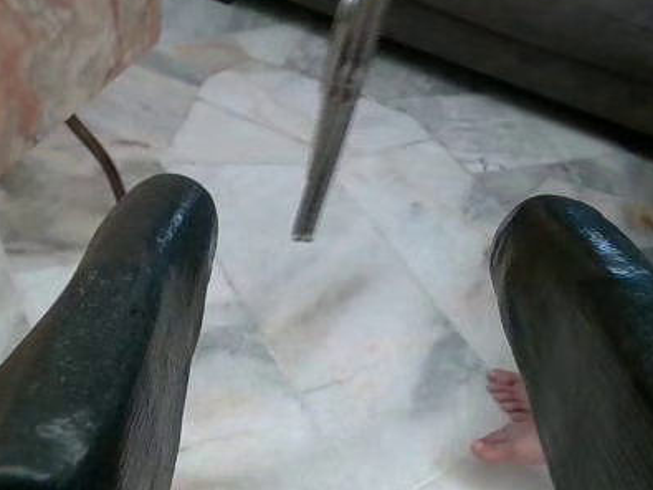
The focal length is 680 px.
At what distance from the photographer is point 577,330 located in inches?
3.08

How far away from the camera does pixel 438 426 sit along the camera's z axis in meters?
0.993

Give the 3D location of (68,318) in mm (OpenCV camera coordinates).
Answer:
(-25, 7, 64)

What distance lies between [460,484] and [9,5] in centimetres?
82.6

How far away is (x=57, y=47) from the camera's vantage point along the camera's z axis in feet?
2.734

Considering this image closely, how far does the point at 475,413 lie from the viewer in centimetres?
102.4

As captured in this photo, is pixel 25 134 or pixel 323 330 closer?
pixel 25 134

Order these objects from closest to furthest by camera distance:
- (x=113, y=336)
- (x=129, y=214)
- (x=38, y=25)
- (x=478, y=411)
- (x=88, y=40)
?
(x=113, y=336), (x=129, y=214), (x=38, y=25), (x=88, y=40), (x=478, y=411)

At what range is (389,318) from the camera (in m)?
1.114

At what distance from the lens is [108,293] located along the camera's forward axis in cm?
6.7

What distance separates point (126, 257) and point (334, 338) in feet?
3.267

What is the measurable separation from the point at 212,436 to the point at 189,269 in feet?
2.835

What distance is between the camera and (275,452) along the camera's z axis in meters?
0.909

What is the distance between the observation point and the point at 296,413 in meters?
0.954

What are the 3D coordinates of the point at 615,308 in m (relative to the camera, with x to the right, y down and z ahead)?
(0.031, 0.007, 0.073)

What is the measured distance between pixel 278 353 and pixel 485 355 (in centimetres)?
34.3

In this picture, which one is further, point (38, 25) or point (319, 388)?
point (319, 388)

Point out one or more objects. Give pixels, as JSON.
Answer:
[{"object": "key", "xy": [343, 85]}]
